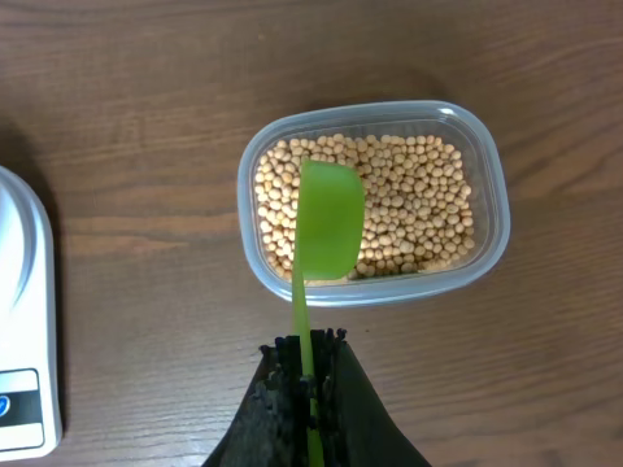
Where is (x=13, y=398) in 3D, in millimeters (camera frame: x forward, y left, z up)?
(283, 208, -115)

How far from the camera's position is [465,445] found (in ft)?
1.00

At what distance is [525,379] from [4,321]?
0.38 metres

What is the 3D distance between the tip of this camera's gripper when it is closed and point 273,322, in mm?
224

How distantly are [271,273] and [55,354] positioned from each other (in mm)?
181

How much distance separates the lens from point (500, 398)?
0.31m

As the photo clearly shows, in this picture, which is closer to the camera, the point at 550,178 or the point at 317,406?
the point at 317,406

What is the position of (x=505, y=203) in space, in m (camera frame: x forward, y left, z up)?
(0.254, -0.115, 0.018)

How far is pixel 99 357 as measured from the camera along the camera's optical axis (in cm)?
30.8

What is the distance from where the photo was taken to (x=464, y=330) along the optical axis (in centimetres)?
31.8

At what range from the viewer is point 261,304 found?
1.040 feet

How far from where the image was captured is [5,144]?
331 mm

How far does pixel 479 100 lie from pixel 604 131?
0.10 metres

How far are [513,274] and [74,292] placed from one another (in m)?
0.34

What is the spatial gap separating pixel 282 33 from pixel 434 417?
0.33 m

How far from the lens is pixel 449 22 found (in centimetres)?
35.5

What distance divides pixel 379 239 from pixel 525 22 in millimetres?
240

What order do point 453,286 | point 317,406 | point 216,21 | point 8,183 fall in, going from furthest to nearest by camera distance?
point 216,21
point 8,183
point 453,286
point 317,406

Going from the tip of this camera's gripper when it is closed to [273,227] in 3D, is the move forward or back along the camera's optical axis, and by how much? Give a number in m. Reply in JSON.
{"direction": "forward", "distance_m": 0.166}

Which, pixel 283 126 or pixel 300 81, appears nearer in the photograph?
pixel 283 126

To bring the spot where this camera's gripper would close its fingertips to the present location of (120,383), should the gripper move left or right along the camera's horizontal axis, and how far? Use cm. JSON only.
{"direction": "left", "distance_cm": 13.8}

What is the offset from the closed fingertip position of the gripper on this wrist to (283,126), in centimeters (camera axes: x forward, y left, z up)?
(16.6, 1.4, 10.1)

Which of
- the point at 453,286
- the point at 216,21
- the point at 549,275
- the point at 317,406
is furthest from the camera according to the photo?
the point at 216,21

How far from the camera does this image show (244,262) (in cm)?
32.1

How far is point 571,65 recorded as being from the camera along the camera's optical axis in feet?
1.16

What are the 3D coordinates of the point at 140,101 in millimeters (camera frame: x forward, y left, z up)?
(339, 140, 108)

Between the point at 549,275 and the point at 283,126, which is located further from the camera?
the point at 549,275
